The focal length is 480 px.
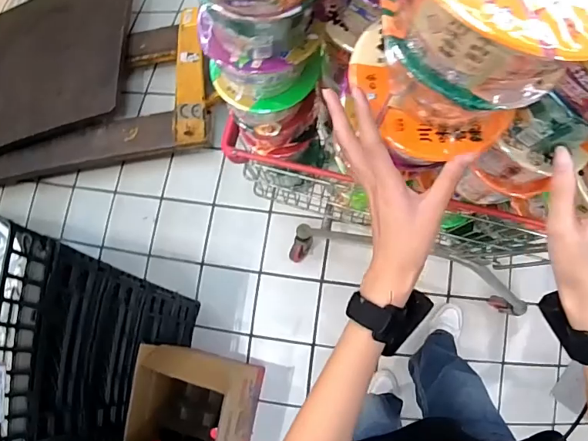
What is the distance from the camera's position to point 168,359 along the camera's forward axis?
1.180 m

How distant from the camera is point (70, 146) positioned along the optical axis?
174.9 centimetres

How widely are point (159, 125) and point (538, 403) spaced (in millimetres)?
1622

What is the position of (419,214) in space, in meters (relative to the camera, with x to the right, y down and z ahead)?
(0.101, -0.005, 0.377)

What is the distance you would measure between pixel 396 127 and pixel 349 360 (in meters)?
0.206

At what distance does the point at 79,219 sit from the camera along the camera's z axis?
5.687 ft

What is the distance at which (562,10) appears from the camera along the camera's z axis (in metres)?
0.180

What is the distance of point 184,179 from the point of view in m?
1.703

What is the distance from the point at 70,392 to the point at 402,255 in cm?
78.3

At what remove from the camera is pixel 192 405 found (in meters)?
1.412

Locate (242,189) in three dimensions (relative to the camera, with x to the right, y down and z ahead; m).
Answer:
(-0.185, -0.108, 1.679)

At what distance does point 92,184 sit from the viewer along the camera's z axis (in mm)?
1753

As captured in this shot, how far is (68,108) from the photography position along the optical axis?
4.997ft

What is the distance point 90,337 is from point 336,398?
2.372 feet

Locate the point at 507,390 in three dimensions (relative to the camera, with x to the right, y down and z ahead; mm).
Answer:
(673, 561, 1360)

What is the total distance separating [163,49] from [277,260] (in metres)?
0.973

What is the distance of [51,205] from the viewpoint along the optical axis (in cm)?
174.9
